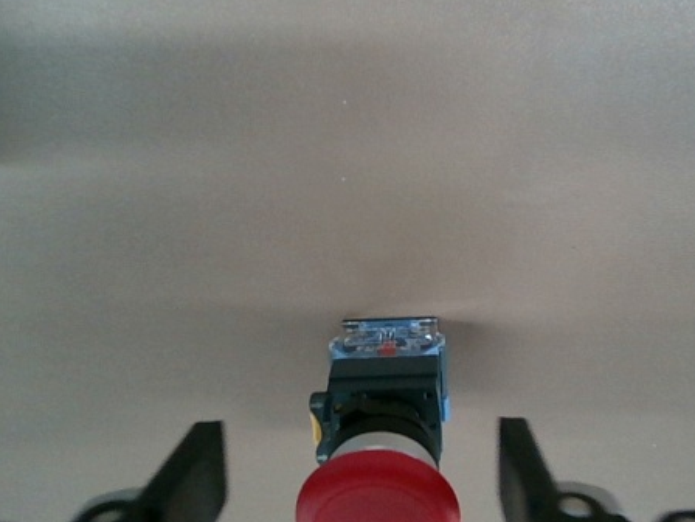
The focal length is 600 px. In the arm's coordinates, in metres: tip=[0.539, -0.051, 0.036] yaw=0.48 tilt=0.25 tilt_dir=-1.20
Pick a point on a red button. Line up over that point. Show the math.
Red button: pixel (379, 519)
Going straight down, the gripper lands at: (362, 444)
Gap right in the picture: about 0.006 m
Gap up in the picture: about 0.000 m
Picture right, in the arm's axes = (cos(yaw), sin(yaw)) = (cos(0.48), sin(0.48)) = (0.887, 0.462)
Picture up, in the arm's axes = (-sin(yaw), cos(yaw)) = (-0.462, 0.887)
Move = gap right * picture right + gap up * picture up = 0.006 * (0.887, 0.462) + 0.000 * (-0.462, 0.887) = (0.005, 0.003) m
Target = tip + move = (0.539, -0.051) + (0.005, 0.003) = (0.544, -0.048) m
Distance to move = sqrt(0.005^2 + 0.003^2) = 0.006 m
Already lined up (within 0.02 m)? 0.006 < 0.02, so yes
